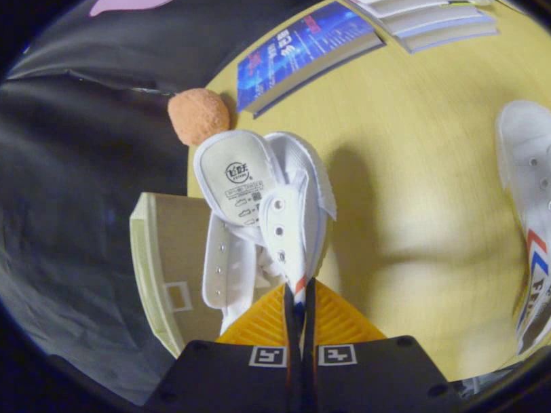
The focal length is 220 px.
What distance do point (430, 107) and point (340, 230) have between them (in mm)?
197

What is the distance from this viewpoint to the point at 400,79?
0.621ft

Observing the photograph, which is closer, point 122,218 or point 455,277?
point 455,277

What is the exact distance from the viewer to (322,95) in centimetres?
26.9

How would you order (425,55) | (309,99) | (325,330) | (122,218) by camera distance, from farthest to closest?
(122,218) → (309,99) → (425,55) → (325,330)

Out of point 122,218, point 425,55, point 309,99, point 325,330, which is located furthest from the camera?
point 122,218

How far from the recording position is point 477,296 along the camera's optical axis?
135 mm

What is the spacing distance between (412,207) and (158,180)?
2.388 feet

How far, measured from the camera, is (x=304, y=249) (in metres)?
0.119

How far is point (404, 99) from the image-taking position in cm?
19.1

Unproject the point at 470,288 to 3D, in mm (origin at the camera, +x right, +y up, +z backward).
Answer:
(190, -98, -143)

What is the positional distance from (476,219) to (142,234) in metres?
0.498

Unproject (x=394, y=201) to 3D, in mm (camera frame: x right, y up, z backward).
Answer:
(125, 5, -211)

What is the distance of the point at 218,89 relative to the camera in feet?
1.758

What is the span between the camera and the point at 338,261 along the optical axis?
0.862 feet

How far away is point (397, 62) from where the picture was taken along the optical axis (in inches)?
7.30

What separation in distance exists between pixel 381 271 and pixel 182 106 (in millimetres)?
494

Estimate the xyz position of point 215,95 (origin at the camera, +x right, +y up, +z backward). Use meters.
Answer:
(-0.136, 0.268, -0.411)

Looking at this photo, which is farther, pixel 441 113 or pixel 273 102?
pixel 273 102

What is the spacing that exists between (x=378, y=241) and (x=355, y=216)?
0.144 feet

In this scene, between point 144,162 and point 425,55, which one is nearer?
point 425,55

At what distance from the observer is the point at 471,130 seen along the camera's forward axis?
0.466ft
